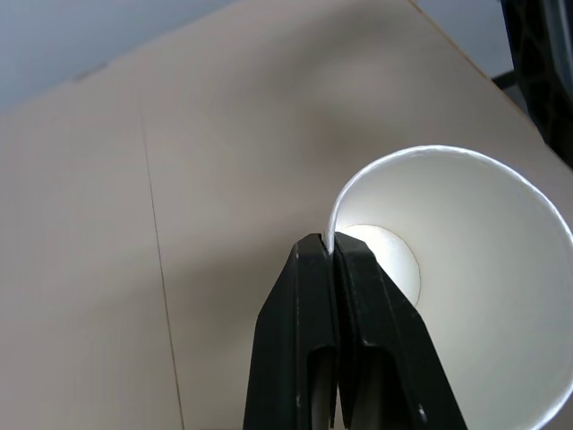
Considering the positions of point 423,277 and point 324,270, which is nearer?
point 324,270

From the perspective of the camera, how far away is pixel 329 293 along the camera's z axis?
6.7 cm

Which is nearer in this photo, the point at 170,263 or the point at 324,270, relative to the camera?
the point at 324,270

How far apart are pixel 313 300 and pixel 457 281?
0.273 ft

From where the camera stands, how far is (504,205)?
0.095 metres

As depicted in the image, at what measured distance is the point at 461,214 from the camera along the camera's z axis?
0.363ft

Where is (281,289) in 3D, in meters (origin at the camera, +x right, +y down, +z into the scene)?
(-0.001, 0.014, 0.069)

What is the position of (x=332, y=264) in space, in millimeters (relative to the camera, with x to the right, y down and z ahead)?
(10, 10, 77)

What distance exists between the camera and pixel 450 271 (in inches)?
5.07

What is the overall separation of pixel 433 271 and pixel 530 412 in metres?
0.066

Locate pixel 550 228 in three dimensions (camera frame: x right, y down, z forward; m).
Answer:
(0.065, 0.003, 0.086)

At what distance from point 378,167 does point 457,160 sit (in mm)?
21

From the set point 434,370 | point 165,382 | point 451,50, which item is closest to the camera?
point 434,370

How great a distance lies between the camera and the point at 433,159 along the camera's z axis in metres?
0.092

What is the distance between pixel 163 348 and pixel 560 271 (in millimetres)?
314

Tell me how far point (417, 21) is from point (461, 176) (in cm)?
40.2

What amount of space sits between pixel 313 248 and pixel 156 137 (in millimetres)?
413

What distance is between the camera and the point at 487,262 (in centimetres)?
11.0

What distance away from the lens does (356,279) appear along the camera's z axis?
2.71 inches

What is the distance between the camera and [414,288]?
0.147 meters

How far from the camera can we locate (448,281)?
0.428ft

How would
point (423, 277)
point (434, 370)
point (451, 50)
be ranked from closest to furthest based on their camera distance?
point (434, 370), point (423, 277), point (451, 50)
